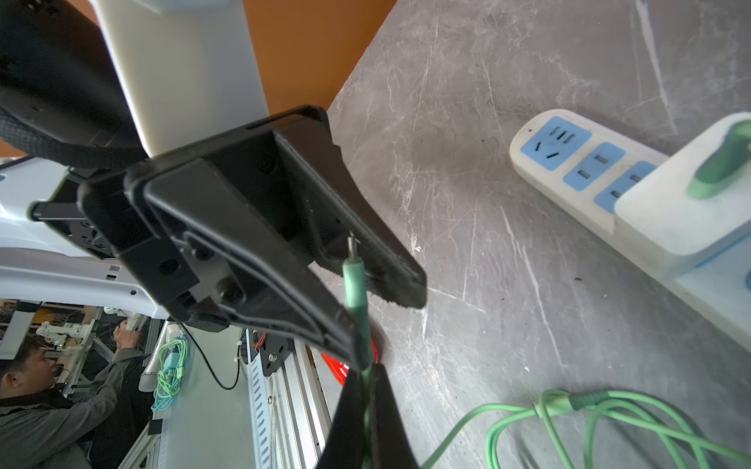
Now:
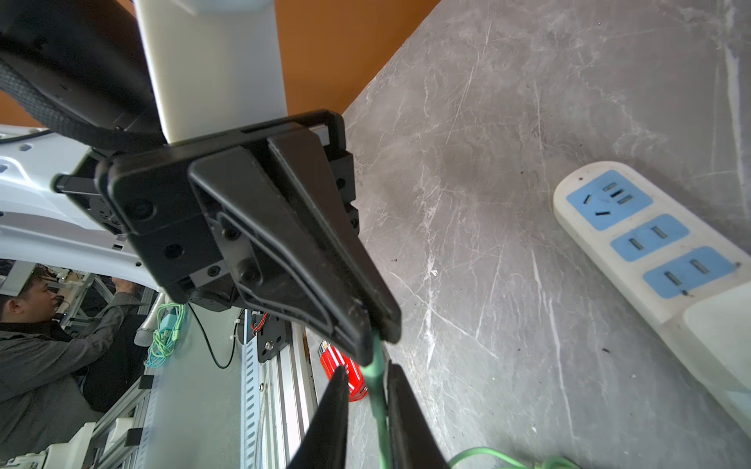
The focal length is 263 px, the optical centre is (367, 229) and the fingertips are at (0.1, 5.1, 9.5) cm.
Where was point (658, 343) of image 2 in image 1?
[621, 261]
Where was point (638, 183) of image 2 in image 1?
[578, 122]
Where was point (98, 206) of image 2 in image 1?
[79, 231]
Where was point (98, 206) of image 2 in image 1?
[80, 231]
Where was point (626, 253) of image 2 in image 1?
[576, 184]
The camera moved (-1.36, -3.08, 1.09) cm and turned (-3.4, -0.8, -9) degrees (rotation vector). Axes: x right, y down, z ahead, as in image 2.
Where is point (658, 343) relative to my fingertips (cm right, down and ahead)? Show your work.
Same point in image 1: (621, 261)
Lens distortion: small, but non-square pixels can throw off triangulation
Estimated depth ≈ 16.4 cm
Right of the camera ≈ 18.2 cm
Down from the camera ≈ 6.7 cm
Offset = (right, down, depth) − fingertips = (18.2, 6.7, 16.4) − (0.1, 5.1, 9.5) = (18.1, 1.6, 6.9) cm
Is that point where the fingertips would close? no
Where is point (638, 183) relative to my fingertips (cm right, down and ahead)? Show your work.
Same point in image 1: (578, 122)
Lens distortion: small, but non-square pixels can throw off triangulation
Estimated depth ≈ 17.6 cm
Right of the camera ≈ 18.2 cm
Down from the camera ≈ -2.9 cm
Offset = (right, down, depth) − fingertips = (18.2, -2.9, 17.6) − (0.1, 5.1, 9.5) = (18.1, -8.0, 8.1) cm
Is that point where the fingertips would close? no
